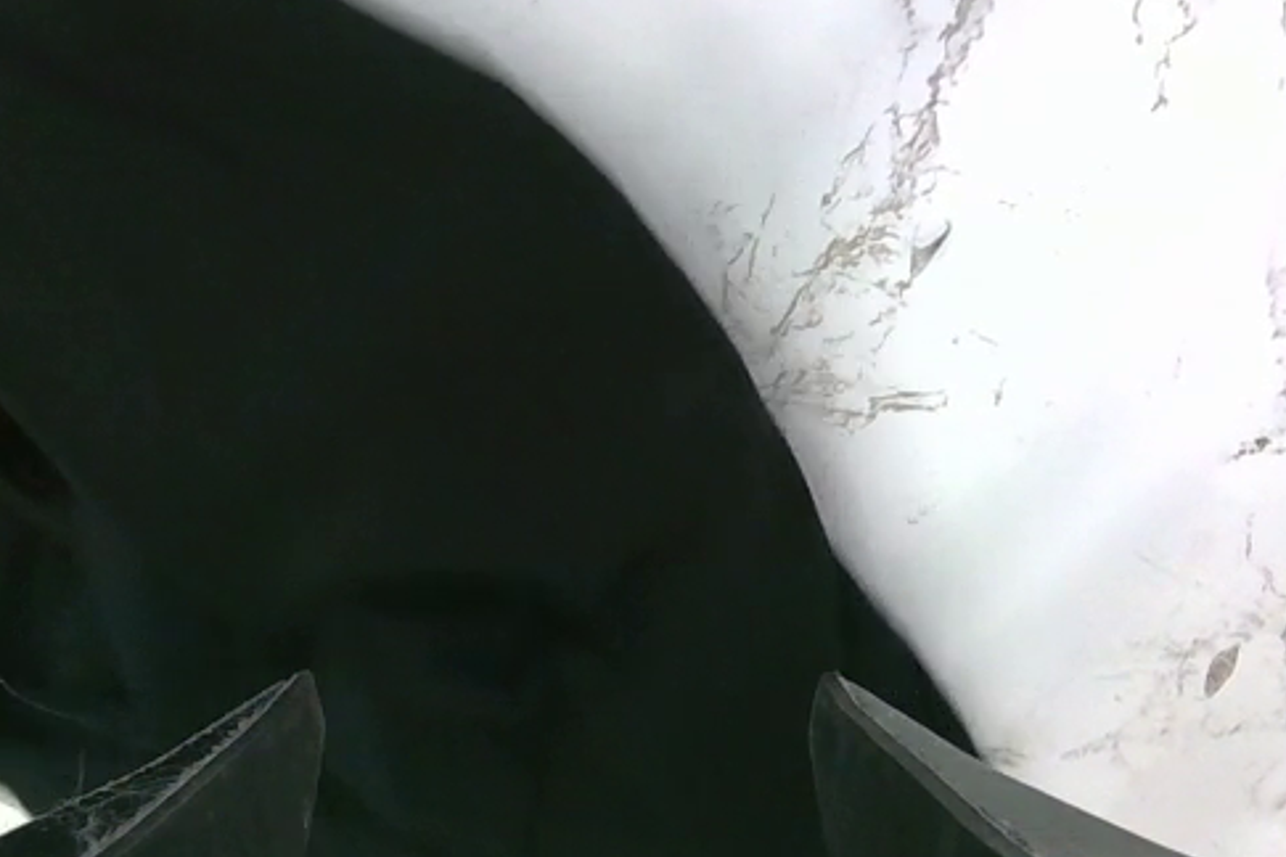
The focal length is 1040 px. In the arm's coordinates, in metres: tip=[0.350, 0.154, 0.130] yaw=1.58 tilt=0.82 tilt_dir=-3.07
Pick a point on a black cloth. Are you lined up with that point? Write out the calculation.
Black cloth: at (199, 350)
Going straight down, the gripper lands at: (596, 630)
Offset right in the picture ≈ -0.093 m
Offset up in the picture ≈ 0.068 m
Picture right, in the arm's axes = (cos(yaw), sin(yaw)) = (cos(1.58), sin(1.58)) = (-0.009, 1.000)
Picture up, in the arm's axes = (-sin(yaw), cos(yaw)) = (-1.000, -0.009)
Move = offset right × picture right + offset up × picture up = -0.093 × (-0.009, 1.000) + 0.068 × (-1.000, -0.009) = (-0.067, -0.094) m
Goal = tip + move = (0.350, 0.154) + (-0.067, -0.094) = (0.283, 0.060) m
Distance to move = √((-0.067)² + (-0.094)²) = 0.115 m
Lined up (within 0.02 m)? 0.115 ≥ 0.02, so no
